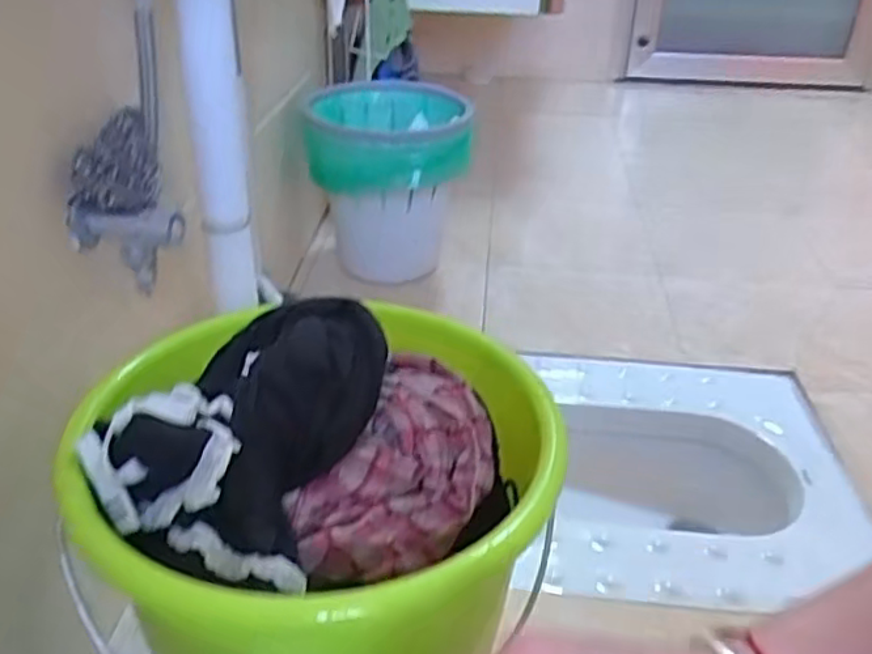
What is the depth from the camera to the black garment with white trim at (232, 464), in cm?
50.4
